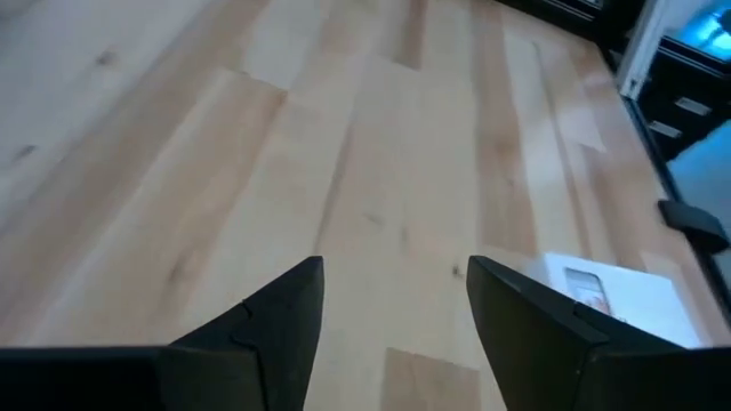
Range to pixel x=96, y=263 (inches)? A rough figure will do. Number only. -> 6
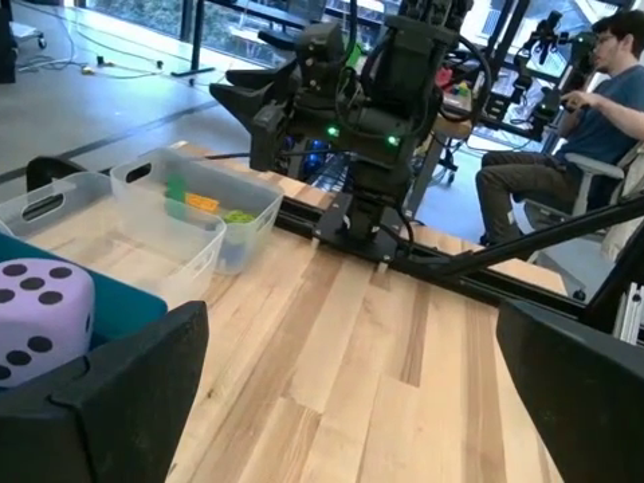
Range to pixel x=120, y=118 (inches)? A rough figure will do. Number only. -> 119
